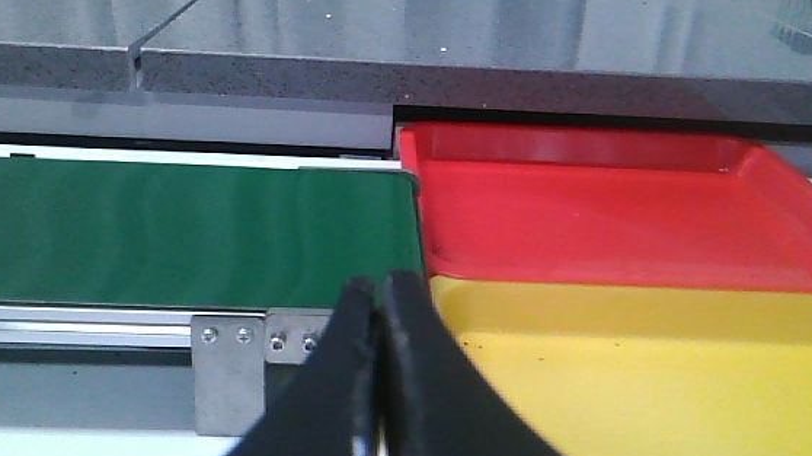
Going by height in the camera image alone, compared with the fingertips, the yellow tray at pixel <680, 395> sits lower.
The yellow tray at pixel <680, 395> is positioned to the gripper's right.
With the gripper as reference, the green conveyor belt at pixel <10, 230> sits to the left.
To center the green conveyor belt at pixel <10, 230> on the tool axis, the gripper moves 196 millimetres to the left and 109 millimetres down.
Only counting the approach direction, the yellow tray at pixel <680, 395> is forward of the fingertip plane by 213 millimetres.
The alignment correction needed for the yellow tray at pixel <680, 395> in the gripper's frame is 156 millimetres to the right and 192 millimetres down.
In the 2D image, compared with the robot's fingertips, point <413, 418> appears lower.
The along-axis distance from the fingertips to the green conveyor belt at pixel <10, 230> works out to 237 millimetres.
